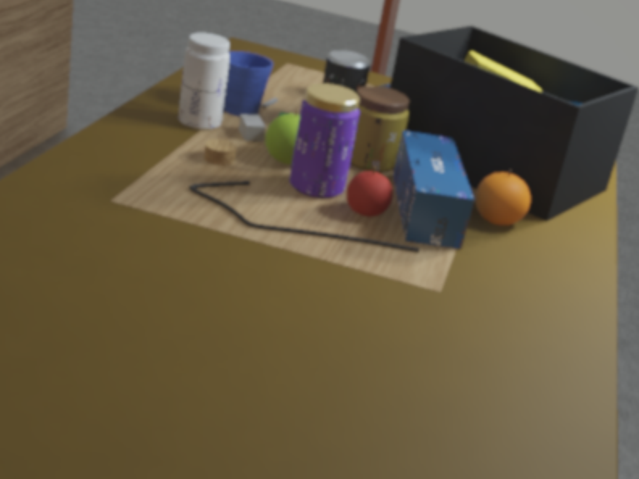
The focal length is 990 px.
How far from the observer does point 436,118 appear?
142.7cm

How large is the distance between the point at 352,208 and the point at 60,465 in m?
0.57

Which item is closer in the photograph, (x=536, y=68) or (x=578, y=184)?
(x=578, y=184)

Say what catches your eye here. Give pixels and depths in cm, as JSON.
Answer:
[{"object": "cylinder", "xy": [220, 152], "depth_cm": 133.3}, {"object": "cup", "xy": [246, 83], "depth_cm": 148.3}, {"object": "box", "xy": [431, 191], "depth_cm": 120.0}, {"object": "jar", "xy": [378, 128], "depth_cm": 137.4}]

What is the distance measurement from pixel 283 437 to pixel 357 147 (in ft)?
2.05

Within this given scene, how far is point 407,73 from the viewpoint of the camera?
1440 mm

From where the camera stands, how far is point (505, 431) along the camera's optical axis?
0.91 metres

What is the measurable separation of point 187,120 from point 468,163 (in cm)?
40.6

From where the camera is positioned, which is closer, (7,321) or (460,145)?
(7,321)

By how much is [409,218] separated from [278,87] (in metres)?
0.53

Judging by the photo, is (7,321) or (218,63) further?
(218,63)

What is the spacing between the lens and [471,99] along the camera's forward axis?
1380 mm

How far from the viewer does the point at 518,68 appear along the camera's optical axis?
1536 millimetres

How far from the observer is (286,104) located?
160.3 cm

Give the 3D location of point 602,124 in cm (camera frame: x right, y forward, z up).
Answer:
(40.0, 136.8, 16.2)

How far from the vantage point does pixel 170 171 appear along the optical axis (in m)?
1.30

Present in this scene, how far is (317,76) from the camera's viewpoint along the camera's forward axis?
5.764ft

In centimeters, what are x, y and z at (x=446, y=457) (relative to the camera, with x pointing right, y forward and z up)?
(11.1, 86.2, -19.1)
